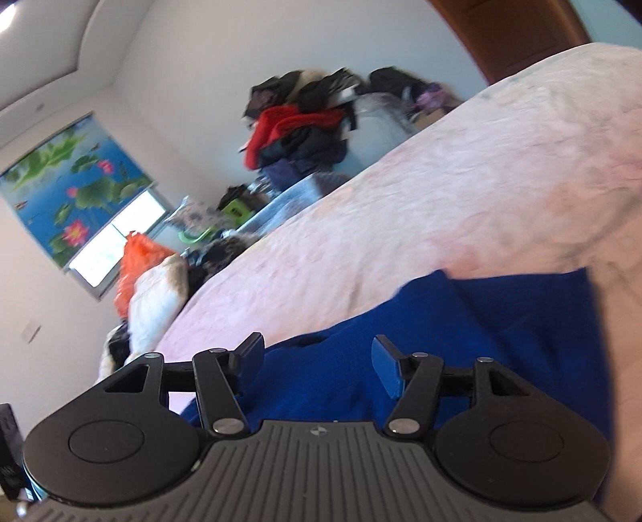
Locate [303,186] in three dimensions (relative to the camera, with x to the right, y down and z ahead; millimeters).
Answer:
(-43, -248, 893)

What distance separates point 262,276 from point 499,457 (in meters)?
0.515

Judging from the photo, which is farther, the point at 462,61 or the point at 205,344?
the point at 462,61

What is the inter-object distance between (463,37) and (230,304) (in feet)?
7.165

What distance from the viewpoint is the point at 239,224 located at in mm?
2510

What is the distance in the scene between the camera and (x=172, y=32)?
183.2cm

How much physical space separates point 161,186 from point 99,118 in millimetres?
1087

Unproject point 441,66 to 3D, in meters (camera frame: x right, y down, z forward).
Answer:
(0.878, -1.428, 1.632)

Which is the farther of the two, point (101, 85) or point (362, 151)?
point (101, 85)

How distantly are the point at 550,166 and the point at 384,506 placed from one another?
0.946 ft

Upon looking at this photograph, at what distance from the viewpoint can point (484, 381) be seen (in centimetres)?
7.0

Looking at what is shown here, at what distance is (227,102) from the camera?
7.453ft

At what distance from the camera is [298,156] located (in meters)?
1.620

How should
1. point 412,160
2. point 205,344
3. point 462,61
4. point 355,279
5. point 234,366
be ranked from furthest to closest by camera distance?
point 462,61
point 205,344
point 412,160
point 355,279
point 234,366

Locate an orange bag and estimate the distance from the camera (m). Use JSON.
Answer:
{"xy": [137, 261], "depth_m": 1.126}

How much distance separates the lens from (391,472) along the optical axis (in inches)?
1.72

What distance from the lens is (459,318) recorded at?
172mm

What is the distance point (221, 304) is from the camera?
1.956 feet
